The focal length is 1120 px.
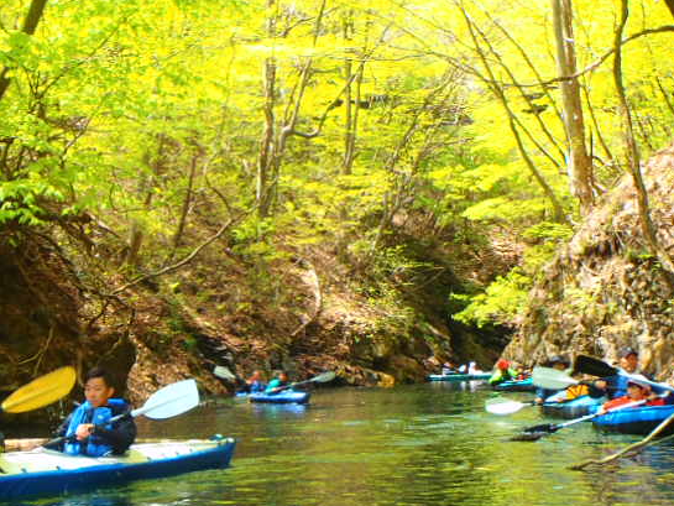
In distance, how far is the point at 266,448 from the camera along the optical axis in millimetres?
11923

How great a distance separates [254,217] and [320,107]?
12.2 ft

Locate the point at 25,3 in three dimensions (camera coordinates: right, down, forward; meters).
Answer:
(-3.80, -3.05, 13.26)

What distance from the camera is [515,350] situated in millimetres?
24102

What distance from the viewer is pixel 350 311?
26443mm

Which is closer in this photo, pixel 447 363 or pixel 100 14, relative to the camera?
pixel 100 14

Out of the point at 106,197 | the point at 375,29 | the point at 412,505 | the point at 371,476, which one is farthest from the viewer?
the point at 375,29

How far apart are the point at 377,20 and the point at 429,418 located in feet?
37.2

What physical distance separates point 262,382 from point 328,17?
9039 millimetres

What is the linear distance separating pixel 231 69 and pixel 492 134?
22.3ft

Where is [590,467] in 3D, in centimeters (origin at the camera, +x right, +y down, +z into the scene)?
(217, 184, 1004)

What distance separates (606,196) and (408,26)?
17.9ft

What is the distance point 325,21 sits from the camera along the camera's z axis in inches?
1007

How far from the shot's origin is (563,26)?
64.8 ft

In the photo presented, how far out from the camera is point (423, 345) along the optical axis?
1114 inches

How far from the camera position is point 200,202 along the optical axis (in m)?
25.5

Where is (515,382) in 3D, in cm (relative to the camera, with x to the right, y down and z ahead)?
(315, 230, 2053)

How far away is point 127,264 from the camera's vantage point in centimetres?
1946

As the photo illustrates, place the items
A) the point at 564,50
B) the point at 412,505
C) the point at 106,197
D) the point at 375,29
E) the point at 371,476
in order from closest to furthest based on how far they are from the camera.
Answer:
the point at 412,505 → the point at 371,476 → the point at 106,197 → the point at 564,50 → the point at 375,29

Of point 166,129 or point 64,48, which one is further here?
point 166,129

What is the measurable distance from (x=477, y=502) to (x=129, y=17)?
6.88 meters

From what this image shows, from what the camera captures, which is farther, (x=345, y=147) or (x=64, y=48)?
(x=345, y=147)

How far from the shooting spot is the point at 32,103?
13.0 metres
